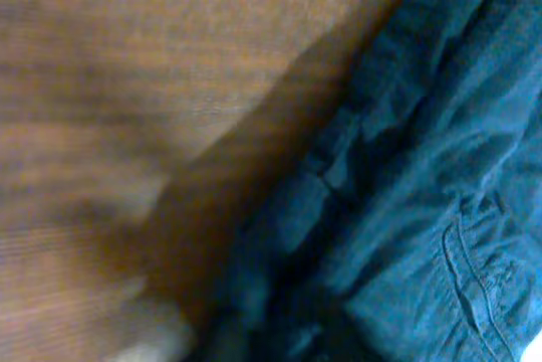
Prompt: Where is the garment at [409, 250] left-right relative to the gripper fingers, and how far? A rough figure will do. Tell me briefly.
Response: Just about 54 mm right.

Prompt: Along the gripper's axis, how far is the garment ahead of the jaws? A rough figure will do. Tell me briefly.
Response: 42 mm along the approach axis.

